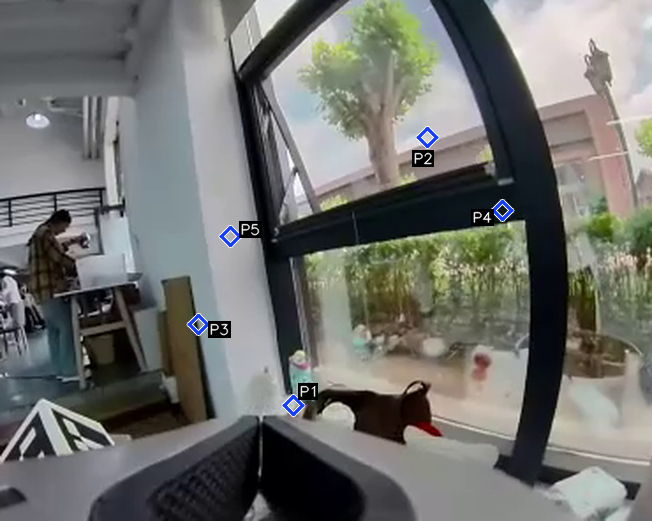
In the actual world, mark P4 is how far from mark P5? Around 34.1 in.
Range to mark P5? Around 38.7 in.
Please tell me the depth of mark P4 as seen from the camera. Around 21.6 in.
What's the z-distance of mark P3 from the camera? Around 44.0 in.
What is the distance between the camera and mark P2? Around 27.7 in.
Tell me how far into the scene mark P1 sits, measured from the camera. Around 38.9 in.
